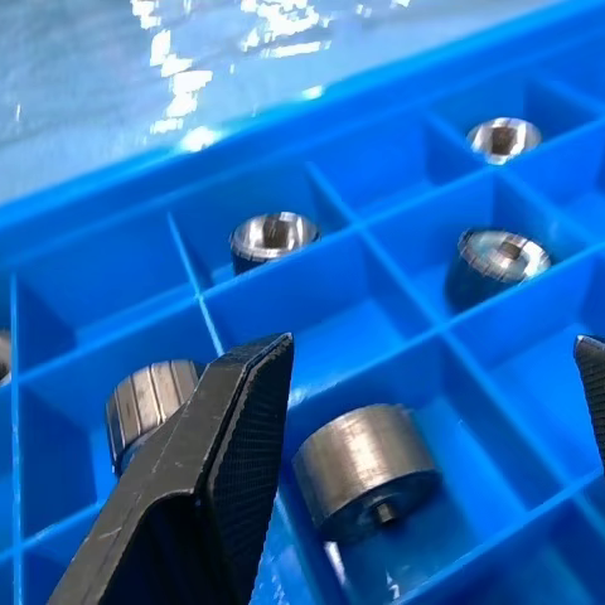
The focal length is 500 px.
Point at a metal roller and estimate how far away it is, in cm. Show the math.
Location: (366, 469)
Endpoints: (306, 501), (421, 440)
Apparent size = √((421 - 306)² + (501 - 440)²) = 130 px
Actual size ≈ 3.2 cm
Distance from the camera = focal length × actual size / apparent size = 500 × 3.2 / 130 = 12.3 cm
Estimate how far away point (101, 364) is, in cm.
14.3
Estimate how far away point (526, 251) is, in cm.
16.3
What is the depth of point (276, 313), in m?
0.160
